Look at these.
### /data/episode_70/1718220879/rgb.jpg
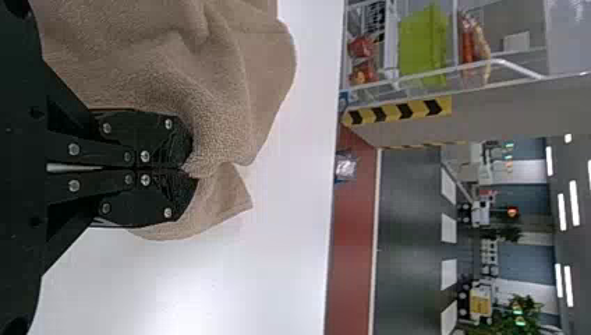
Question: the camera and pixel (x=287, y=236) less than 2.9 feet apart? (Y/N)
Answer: Y

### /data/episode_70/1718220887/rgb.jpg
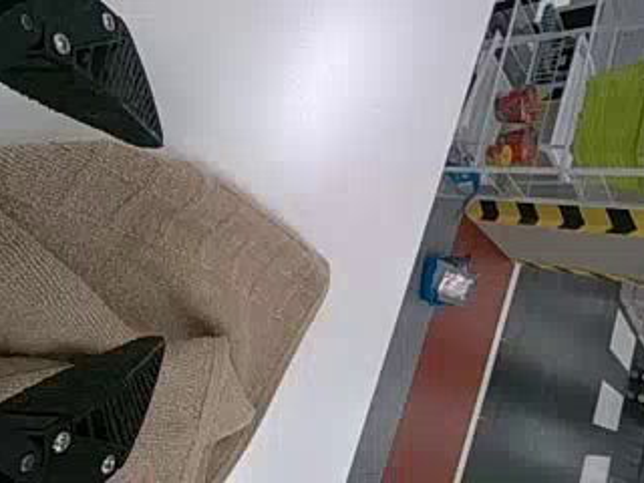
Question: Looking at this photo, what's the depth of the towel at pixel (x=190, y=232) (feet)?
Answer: 0.9 feet

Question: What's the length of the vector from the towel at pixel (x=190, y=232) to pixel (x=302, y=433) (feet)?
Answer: 0.7 feet

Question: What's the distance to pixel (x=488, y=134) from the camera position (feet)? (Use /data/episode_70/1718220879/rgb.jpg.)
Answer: 7.7 feet

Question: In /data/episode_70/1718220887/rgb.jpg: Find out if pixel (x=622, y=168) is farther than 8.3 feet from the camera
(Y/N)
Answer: N

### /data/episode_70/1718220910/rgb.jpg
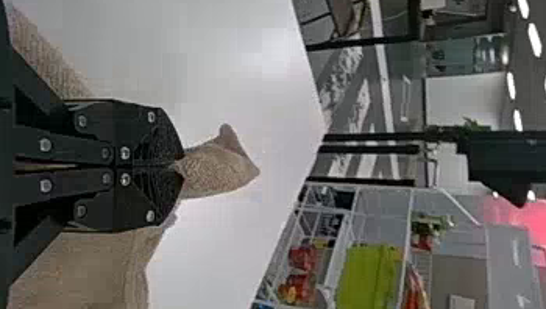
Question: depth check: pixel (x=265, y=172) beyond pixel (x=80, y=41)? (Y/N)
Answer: Y

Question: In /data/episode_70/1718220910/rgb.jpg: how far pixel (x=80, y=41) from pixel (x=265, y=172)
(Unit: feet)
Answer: 1.1 feet

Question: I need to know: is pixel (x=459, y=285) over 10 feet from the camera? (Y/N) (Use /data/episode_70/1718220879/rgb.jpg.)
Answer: Y

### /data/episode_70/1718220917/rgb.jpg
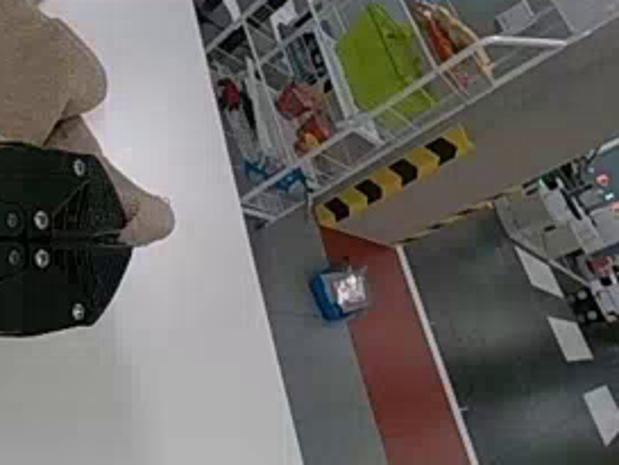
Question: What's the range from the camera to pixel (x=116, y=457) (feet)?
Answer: 1.1 feet

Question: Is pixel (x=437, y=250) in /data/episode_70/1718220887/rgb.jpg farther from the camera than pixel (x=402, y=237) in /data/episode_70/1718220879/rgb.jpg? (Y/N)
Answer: N

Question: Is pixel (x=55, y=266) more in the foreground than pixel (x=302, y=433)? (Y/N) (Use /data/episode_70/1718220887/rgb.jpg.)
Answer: Y

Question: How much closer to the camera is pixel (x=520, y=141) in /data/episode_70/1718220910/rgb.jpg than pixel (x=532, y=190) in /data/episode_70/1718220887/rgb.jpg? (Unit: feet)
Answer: 1.2 feet

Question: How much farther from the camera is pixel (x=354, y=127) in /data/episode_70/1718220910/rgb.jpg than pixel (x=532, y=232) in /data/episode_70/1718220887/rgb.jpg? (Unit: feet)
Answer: 6.2 feet

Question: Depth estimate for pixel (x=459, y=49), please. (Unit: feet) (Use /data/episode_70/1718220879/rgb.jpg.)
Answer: 4.4 feet

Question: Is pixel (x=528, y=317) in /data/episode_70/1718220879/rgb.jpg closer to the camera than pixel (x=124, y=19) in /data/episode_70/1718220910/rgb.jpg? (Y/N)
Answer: N

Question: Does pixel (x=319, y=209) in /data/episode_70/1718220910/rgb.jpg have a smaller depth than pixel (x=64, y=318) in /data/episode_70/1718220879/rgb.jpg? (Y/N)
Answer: N

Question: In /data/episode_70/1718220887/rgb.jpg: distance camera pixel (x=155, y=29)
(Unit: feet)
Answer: 0.8 feet

